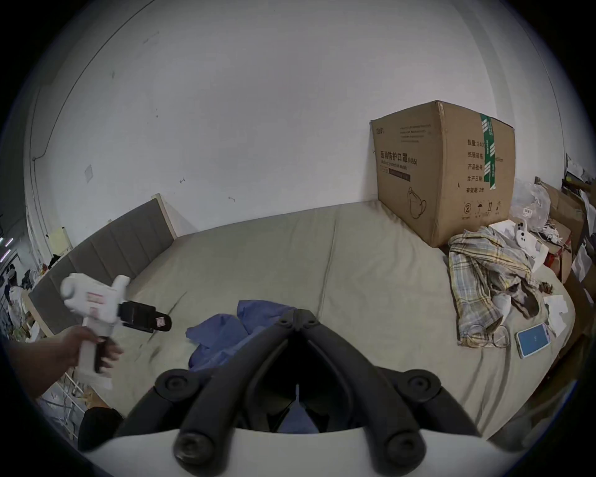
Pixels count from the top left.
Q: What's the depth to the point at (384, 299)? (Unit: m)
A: 0.386m
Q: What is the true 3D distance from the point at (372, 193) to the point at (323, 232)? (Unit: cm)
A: 51.9cm
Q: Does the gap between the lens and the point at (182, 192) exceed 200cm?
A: no
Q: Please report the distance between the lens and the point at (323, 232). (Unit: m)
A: 0.770m
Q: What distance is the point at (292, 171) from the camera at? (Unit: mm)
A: 992mm
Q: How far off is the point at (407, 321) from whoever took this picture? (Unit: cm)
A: 31.5cm
